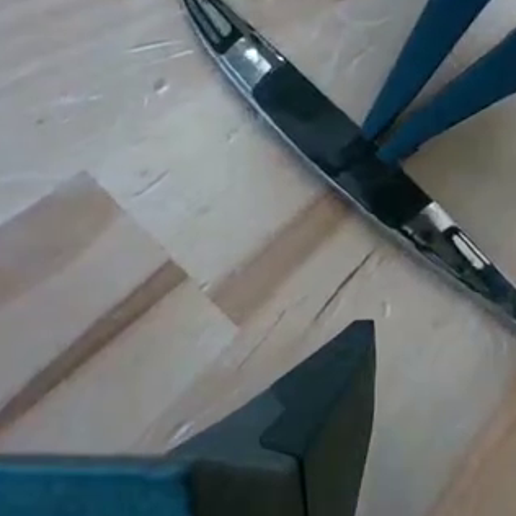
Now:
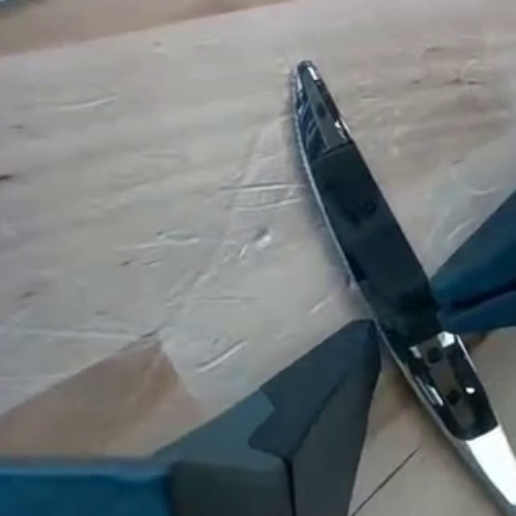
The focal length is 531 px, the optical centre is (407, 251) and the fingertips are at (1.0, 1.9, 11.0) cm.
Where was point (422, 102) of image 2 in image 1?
out of view
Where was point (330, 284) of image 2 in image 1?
[238, 118]
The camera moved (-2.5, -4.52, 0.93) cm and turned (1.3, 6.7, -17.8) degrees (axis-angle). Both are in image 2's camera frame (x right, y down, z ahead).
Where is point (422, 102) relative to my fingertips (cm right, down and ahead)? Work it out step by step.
In image 1: out of view, so can't triangulate
Depth by eye ≈ 11.9 cm
Right of the camera = (x - centre x) · depth / focal length = (422 - 407) · 11.9 / 531 = 0.3 cm
Down from the camera = (y - centre y) · depth / focal length = (102 - 251) · 11.9 / 531 = -3.3 cm
Offset = (right, down, depth) - fingertips = (0.3, -3.3, 11.9) - (1.0, 1.9, 11.0) = (-0.7, -5.2, 0.9) cm
Is that point where the fingertips would close? no
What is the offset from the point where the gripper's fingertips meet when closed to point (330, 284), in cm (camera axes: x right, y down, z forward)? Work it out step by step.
In image 1: (238, 118)
Lens distortion: small
Without the rotation = (238, 118) rotated by (-1.3, -6.7, 17.8) degrees = (219, 69)
Disparity in y = 69 - 284 = -215 px
Pixels from centre = 69 - 251 = -182 px
Depth = (focal length · move down - pixels from centre · move ahead) / disparity = (531 · (-4.52) - (-182) · 0.93) / (-215) = (-2400.12 - (-169.26)) / (-215) = -2230.86 / (-215) = 10.4 cm
Right of the camera = (x - centre x) · depth / focal length = (330 - 407) · 10.4 / 531 = -1.5 cm
Down from the camera = (y - centre y) · depth / focal length = (284 - 251) · 10.4 / 531 = 0.6 cm
Offset = (right, down, depth) - fingertips = (-1.5, 0.6, 10.4) - (1.0, 1.9, 11.0) = (-2.5, -1.3, -0.6) cm
Is that point where the fingertips would close? maybe
